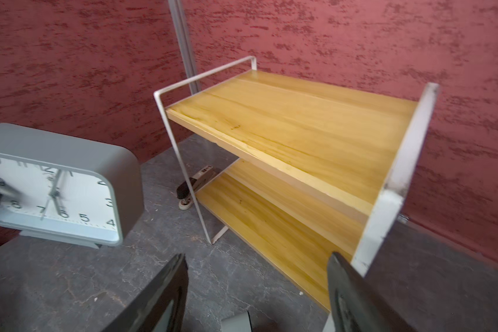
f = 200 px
Input: Would the grey rectangular alarm clock have to move leftward in the picture to reach its centre?
Output: no
Input: If the grey rectangular alarm clock is the target, is a leftward correction in the camera view the wrong move?
Output: no
Input: What sign is the grey casing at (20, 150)'s horizontal offset from centre if rightward counts as positive, negative or positive?
Output: negative
